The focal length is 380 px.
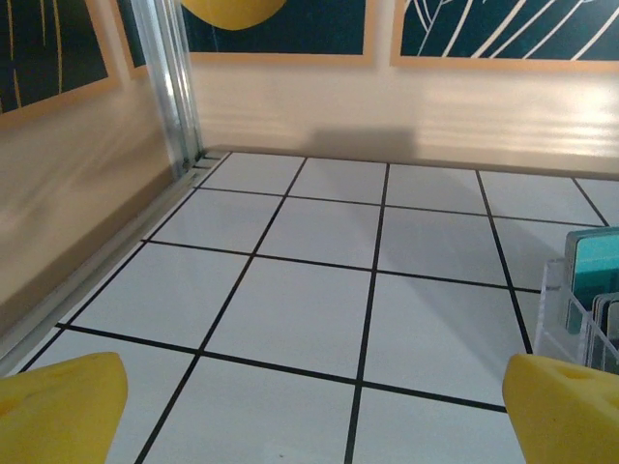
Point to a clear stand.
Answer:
(554,315)

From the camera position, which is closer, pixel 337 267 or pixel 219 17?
pixel 337 267

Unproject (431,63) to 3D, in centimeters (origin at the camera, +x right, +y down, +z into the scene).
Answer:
(13.8, -19.0, 42.2)

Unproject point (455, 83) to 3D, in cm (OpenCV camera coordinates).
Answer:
(16.6, -16.9, 42.7)

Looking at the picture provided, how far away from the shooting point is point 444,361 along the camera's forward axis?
22.9cm

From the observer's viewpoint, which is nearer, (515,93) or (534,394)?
(534,394)

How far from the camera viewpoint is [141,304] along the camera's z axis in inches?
10.72

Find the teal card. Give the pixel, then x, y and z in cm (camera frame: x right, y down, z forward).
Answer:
[592, 262], at (14.9, 1.5, 19.8)

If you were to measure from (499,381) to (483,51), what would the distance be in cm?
34.5

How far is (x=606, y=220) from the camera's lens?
347 mm

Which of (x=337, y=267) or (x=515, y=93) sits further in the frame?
(x=515, y=93)

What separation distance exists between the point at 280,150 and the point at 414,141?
175 millimetres

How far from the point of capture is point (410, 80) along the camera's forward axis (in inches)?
17.17

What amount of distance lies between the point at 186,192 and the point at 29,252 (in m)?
0.151

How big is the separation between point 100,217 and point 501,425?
39.9cm

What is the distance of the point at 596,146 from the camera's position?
42.8 centimetres

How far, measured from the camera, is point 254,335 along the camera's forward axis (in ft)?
0.812

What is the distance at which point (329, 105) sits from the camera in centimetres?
47.3

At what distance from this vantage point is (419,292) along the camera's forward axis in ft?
0.910
